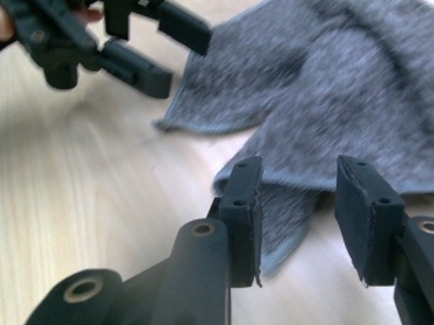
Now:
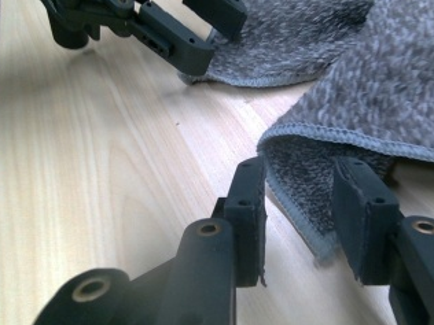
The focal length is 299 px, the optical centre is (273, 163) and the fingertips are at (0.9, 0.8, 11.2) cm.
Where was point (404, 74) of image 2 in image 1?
[323, 120]
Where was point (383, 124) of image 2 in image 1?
[308, 160]
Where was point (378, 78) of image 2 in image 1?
[302, 125]
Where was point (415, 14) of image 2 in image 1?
[338, 66]
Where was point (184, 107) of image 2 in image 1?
[159, 152]
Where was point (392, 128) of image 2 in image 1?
[315, 163]
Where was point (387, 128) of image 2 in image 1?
[311, 163]
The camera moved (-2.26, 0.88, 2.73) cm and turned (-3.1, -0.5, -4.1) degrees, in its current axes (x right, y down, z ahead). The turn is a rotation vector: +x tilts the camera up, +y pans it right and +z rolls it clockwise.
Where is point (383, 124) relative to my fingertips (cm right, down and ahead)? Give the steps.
In image 1: (308, 160)
Lens distortion: small
Without the rotation = (308, 160) rotated by (3.1, 0.5, 4.1) degrees = (311, 146)
Shift in x = 311 - 383 = -72 px
Pixels from centre = 311 - 273 = 38 px
Depth = (focal length * move right - pixels from centre * move ahead) / shift = (299 * (-2.26) - 38 * 2.73) / (-72) = (-675.74 - 103.74) / (-72) = -779.48 / (-72) = 10.8 cm
Right of the camera = (x - centre x) * depth / focal length = (383 - 273) * 10.8 / 299 = 4.0 cm
Down from the camera = (y - centre y) * depth / focal length = (124 - 163) * 10.8 / 299 = -1.4 cm
Offset = (right, down, depth) - fingertips = (4.0, -1.4, 10.8) - (0.9, 0.8, 11.2) = (3.1, -2.2, -0.4) cm
Between the fingers? no
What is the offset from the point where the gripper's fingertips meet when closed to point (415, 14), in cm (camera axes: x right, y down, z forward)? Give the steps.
In image 1: (338, 66)
Lens distortion: small
Without the rotation = (338, 66) rotated by (3.1, 0.5, 4.1) degrees = (350, 53)
Shift in x = 350 - 415 = -65 px
Pixels from centre = 350 - 273 = 77 px
Depth = (focal length * move right - pixels from centre * move ahead) / shift = (299 * (-2.26) - 77 * 2.73) / (-65) = (-675.74 - 210.21) / (-65) = -885.95 / (-65) = 13.6 cm
Right of the camera = (x - centre x) * depth / focal length = (415 - 273) * 13.6 / 299 = 6.5 cm
Down from the camera = (y - centre y) * depth / focal length = (14 - 163) * 13.6 / 299 = -6.8 cm
Offset = (right, down, depth) - fingertips = (6.5, -6.8, 13.6) - (0.9, 0.8, 11.2) = (5.6, -7.6, 2.4) cm
Between the fingers? no
